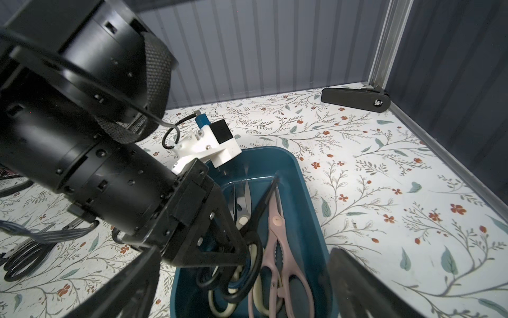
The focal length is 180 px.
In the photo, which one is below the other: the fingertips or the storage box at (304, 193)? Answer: The fingertips appear below the storage box at (304, 193) in the photo.
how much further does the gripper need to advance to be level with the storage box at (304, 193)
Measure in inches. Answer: About 5.2 inches.
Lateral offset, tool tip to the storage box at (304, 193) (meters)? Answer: 0.077 meters right to line up with the storage box at (304, 193).
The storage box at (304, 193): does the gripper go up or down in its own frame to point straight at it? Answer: To aim directly at the storage box at (304, 193), the end effector must shift, in its own frame, down.
